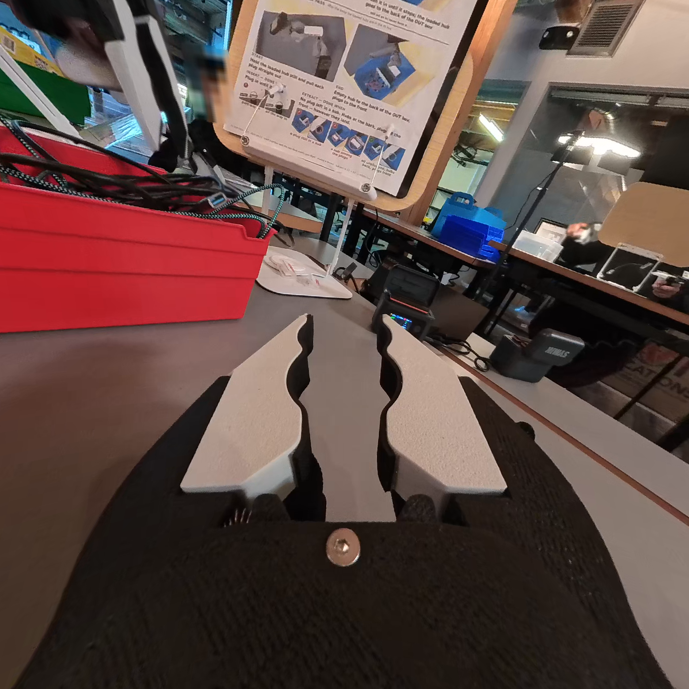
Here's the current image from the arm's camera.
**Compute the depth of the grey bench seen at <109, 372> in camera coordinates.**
about 205 millimeters

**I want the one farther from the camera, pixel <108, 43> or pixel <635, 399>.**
pixel <635, 399>

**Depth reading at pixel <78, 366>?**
about 201 millimeters

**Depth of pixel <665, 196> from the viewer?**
about 1077 millimeters

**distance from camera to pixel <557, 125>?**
about 3139 millimeters

